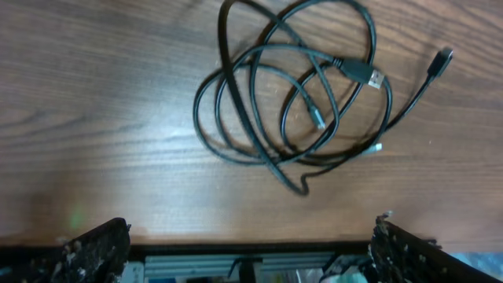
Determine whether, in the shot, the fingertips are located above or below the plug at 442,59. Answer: below
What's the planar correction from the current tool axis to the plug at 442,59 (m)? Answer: 0.167 m to the right, 0.040 m up
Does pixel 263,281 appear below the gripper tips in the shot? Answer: yes
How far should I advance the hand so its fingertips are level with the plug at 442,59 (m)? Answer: 0.161 m
